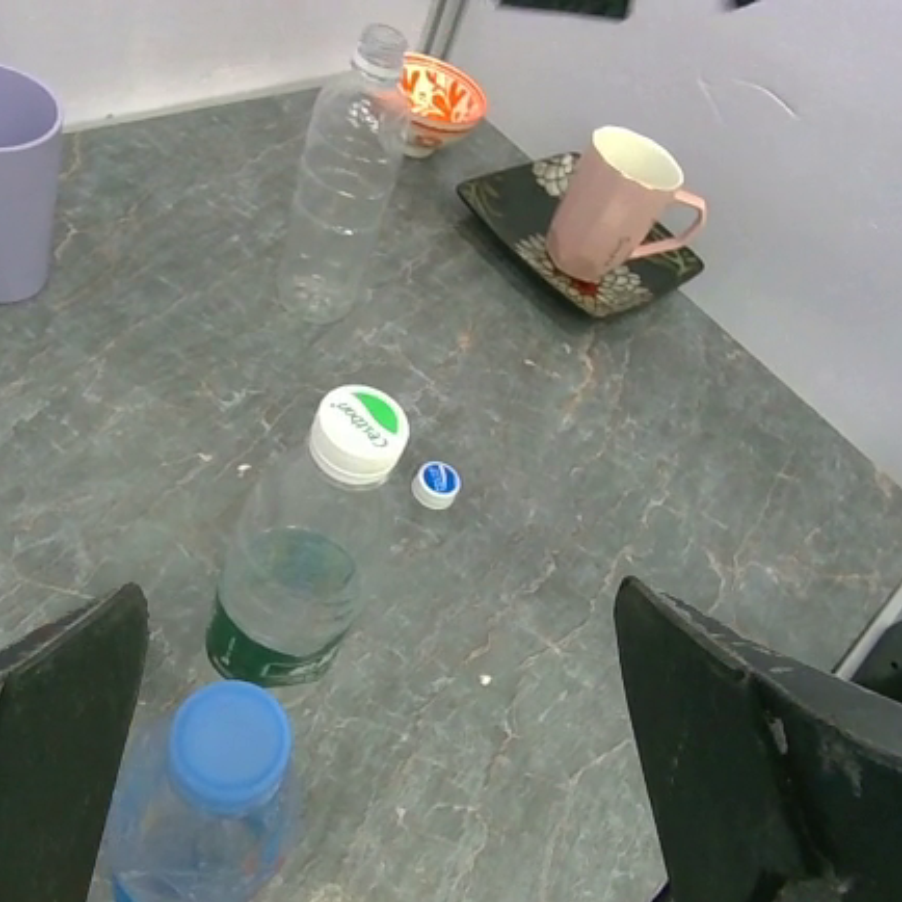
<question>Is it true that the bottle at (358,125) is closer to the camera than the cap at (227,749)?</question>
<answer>no</answer>
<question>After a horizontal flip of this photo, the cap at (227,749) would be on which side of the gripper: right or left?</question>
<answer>right</answer>
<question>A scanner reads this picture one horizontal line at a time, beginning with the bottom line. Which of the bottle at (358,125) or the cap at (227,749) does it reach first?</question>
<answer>the cap</answer>
